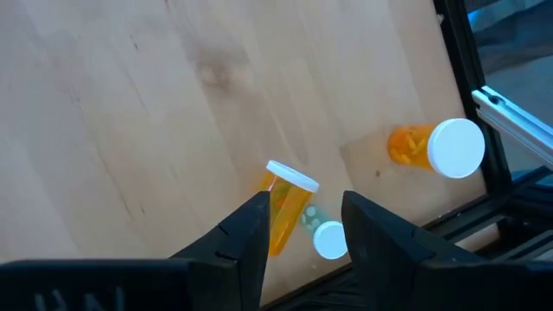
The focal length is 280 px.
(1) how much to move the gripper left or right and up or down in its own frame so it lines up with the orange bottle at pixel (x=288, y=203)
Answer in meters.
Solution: It's 0.003m left and 0.049m down.
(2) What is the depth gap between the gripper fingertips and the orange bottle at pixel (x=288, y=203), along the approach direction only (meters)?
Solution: I'd say 0.091m.
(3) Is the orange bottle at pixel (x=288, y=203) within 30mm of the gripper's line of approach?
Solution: no
